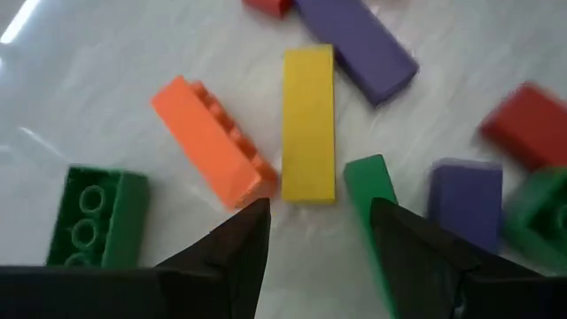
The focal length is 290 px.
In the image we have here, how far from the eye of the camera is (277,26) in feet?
0.534

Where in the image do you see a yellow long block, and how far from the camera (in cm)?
[308,124], 13.5 cm

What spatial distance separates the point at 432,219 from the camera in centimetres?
12.7

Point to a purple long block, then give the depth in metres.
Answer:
[356,49], 0.138 metres

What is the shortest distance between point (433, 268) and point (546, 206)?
8.6 centimetres

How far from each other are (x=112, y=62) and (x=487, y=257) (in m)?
0.207

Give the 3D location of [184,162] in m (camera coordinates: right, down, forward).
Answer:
(-0.056, 0.000, 0.158)

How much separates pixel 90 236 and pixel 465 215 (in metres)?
0.172

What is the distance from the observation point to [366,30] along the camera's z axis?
13.9 cm

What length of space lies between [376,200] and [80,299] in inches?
3.44

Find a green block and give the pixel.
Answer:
(96, 213)

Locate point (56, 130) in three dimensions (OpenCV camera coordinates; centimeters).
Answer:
(-14.1, -2.0, 17.5)

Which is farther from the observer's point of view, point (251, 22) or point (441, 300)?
point (251, 22)

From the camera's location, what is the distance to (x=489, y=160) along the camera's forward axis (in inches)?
5.31

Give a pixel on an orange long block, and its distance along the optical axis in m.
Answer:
[211, 140], 0.124 m

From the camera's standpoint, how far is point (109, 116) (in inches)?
6.71

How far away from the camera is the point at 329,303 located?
135mm

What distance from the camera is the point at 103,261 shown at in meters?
0.131

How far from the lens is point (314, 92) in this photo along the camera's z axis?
5.37 inches

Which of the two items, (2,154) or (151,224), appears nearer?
(151,224)
